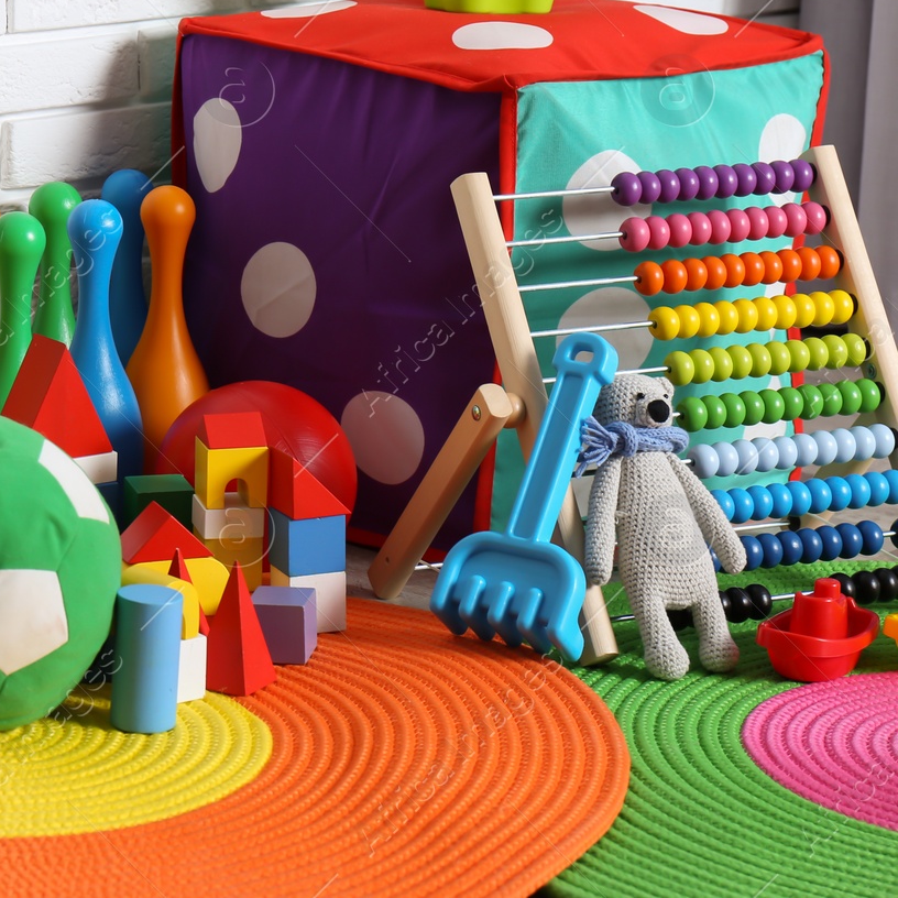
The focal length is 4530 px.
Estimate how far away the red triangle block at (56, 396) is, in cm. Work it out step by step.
Endpoints: (12, 385), (113, 445)
Real size ≈ 8.8 cm
Size in the image = √((113 - 12)² + (445 - 385)²) = 117 px
Depth = focal length × real size / size in the image = 4530 × 8.8 / 117 = 340.7 cm
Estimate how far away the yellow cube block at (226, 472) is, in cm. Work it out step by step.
Endpoints: (194, 474), (268, 474)
Real size ≈ 5.4 cm
Size in the image = 268 - 194 = 74 px
Depth = focal length × real size / size in the image = 4530 × 5.4 / 74 = 330.6 cm
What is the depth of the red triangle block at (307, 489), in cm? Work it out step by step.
Endpoints: (271, 448), (346, 515)
Real size ≈ 7.3 cm
Size in the image = √((346 - 271)² + (515 - 448)²) = 101 px
Depth = focal length × real size / size in the image = 4530 × 7.3 / 101 = 327.4 cm
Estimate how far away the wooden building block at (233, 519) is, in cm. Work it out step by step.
Endpoints: (192, 517), (265, 515)
Real size ≈ 5.4 cm
Size in the image = √((265 - 192)² + (517 - 515)²) = 73 px
Depth = focal length × real size / size in the image = 4530 × 5.4 / 73 = 335.1 cm
